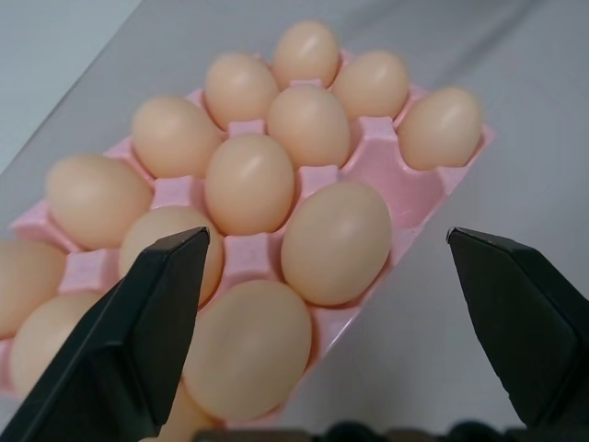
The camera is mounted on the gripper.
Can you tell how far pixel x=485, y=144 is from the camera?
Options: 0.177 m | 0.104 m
0.177 m
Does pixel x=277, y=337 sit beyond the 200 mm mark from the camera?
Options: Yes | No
No
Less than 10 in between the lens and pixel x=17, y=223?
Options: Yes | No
Yes
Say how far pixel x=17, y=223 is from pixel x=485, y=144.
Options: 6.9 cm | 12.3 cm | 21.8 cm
21.8 cm
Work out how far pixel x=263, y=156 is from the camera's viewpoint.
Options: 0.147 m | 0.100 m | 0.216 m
0.147 m
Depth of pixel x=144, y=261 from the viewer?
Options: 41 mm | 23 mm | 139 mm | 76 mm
76 mm
